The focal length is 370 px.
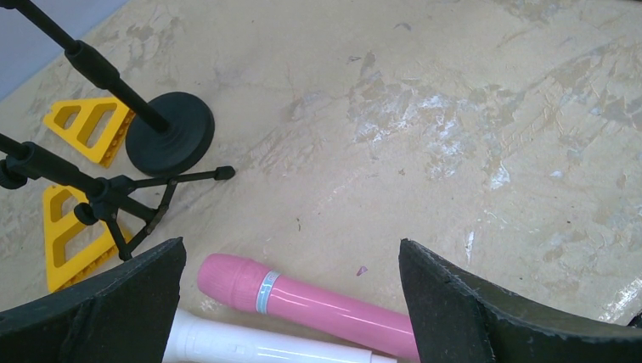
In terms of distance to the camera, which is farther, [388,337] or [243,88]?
[243,88]

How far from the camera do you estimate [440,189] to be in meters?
0.346

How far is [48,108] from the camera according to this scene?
0.494 m

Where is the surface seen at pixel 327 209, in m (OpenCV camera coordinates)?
(0.006, 0.028, 0.360)

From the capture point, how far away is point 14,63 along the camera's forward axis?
533 mm

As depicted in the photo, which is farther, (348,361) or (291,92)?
(291,92)

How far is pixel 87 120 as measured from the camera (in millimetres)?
452

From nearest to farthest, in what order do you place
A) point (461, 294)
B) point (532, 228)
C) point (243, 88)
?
point (461, 294)
point (532, 228)
point (243, 88)

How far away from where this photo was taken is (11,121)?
19.64 inches

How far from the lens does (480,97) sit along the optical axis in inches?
14.76

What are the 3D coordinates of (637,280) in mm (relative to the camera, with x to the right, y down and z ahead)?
(248, 78, 288)

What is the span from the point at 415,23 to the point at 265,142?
0.223 metres

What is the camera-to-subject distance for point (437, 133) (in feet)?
1.209

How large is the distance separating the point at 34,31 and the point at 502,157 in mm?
653

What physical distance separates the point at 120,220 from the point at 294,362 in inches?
10.01

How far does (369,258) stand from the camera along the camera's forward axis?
33.4cm

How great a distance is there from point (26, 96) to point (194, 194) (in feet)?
1.115

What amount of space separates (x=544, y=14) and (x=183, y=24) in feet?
1.474

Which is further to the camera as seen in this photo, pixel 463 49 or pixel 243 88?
pixel 243 88

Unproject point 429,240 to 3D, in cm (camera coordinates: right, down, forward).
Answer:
(9.7, 5.3, 33.0)

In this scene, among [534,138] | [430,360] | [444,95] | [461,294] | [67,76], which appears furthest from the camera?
[67,76]

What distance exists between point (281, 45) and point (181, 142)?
0.564ft

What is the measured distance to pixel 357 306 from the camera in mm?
293
